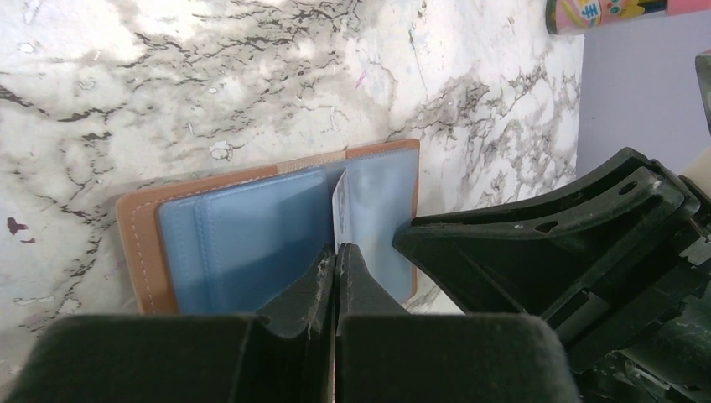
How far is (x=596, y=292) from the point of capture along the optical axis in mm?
150

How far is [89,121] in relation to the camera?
0.10m

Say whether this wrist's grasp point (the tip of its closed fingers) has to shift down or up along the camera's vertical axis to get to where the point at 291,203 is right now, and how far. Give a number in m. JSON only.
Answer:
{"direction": "up", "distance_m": 0.020}

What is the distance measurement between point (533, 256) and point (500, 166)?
17.6 centimetres

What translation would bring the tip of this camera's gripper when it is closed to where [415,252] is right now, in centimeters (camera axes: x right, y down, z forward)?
(3.8, 0.7, 5.1)

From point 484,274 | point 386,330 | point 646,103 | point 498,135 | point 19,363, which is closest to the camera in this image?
point 386,330

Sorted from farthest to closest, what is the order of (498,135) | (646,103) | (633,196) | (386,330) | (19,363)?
1. (646,103)
2. (498,135)
3. (633,196)
4. (19,363)
5. (386,330)

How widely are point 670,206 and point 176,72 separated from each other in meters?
0.18

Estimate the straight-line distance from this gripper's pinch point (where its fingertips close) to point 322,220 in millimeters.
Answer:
26

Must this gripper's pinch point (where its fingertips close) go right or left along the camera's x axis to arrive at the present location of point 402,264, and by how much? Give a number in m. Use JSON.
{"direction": "right", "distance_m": 0.035}

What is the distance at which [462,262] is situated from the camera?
0.19 meters

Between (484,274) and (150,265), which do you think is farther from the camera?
(484,274)

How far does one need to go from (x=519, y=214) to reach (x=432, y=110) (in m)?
0.09

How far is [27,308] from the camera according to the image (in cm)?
9.9

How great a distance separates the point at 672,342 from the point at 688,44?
465 millimetres

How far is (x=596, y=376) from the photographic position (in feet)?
0.99

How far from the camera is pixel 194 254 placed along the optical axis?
126mm

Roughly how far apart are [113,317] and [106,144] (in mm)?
95

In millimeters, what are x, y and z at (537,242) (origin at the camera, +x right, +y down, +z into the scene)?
(80, 16, 162)

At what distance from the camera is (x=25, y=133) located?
0.309 feet

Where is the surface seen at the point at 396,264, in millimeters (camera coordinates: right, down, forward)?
(23, 35, 221)

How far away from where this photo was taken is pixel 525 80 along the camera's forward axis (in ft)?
1.12

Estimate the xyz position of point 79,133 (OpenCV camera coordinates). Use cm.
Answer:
(-8.0, -2.1, 10.2)

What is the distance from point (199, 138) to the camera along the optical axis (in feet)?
0.42

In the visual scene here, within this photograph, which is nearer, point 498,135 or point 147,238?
point 147,238

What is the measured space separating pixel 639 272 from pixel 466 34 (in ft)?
0.61
